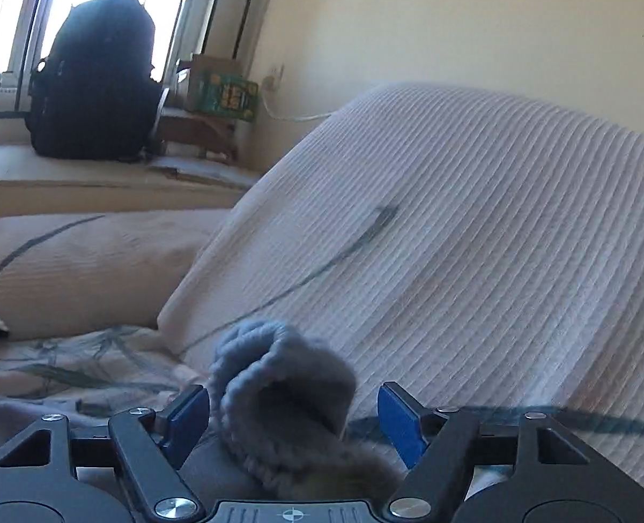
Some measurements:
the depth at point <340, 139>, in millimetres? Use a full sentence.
From the lens, point <340, 139> is about 501 mm away.

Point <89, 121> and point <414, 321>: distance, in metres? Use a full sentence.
distance from point <89, 121> to point <414, 321> is roughly 0.981 m

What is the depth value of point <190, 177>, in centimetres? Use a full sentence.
From the viewpoint of this photo, point <190, 177> is 91.6 cm away.

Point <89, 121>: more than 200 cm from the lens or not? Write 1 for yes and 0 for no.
0

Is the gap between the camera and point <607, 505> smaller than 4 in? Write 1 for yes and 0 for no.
1

